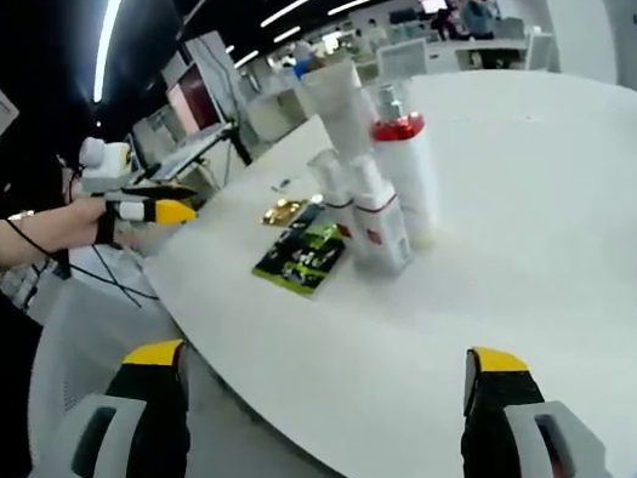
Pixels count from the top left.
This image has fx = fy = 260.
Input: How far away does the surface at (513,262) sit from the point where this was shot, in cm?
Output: 18.6 cm
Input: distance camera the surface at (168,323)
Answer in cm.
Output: 33.4 cm
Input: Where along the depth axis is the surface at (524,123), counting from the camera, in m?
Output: 0.334 m
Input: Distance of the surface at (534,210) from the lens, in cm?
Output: 21.0 cm
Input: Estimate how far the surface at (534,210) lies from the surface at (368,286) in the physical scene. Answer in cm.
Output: 21.0 cm
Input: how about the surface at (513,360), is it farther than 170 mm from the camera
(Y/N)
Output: N
